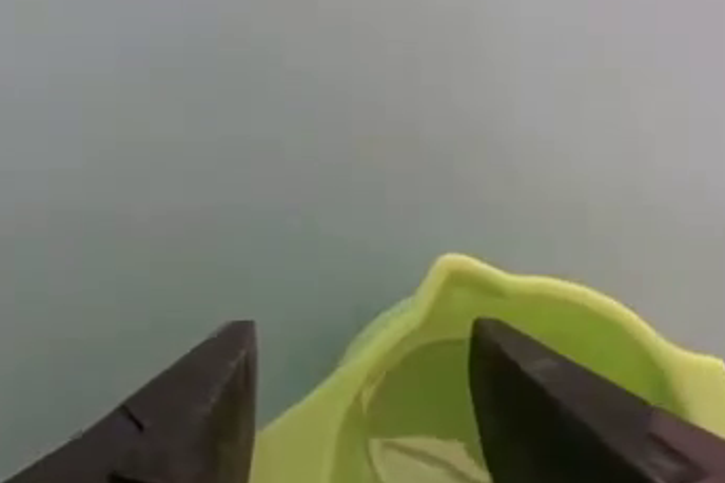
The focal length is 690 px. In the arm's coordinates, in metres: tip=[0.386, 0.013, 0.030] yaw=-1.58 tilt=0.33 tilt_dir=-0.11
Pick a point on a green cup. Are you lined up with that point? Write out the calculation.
Green cup: at (416, 403)
Spot straight below the gripper: (359, 324)
Error right in the image ≈ 0.010 m
Error up in the image ≈ -0.015 m
Image right, in the arm's axes = (cos(yaw), sin(yaw)) = (cos(-1.58), sin(-1.58)) = (-0.009, -1.000)
Image up, in the arm's axes = (-sin(yaw), cos(yaw)) = (1.000, -0.009)
Move = error right × image right + error up × image up = 0.010 × (-0.009, -1.000) + (-0.015) × (1.000, -0.009) = (-0.015, -0.010) m
Target = tip + move = (0.386, 0.013) + (-0.015, -0.010) = (0.371, 0.003) m
Distance to move = √((-0.015)² + (-0.010)²) = 0.018 m
Lined up (within 0.02 m)? 0.018 < 0.02, so yes
